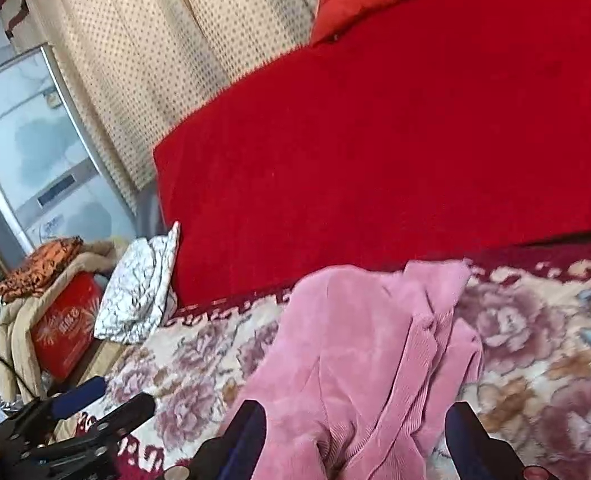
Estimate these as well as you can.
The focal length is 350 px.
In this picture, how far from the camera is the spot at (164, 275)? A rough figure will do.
approx. 0.89 metres
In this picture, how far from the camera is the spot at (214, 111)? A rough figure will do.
approx. 0.88 metres
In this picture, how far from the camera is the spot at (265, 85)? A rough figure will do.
approx. 0.76 metres
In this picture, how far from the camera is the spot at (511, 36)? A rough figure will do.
approx. 0.44 metres
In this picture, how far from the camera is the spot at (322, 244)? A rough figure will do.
approx. 0.65 metres
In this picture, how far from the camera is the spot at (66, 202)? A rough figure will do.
approx. 1.19 metres
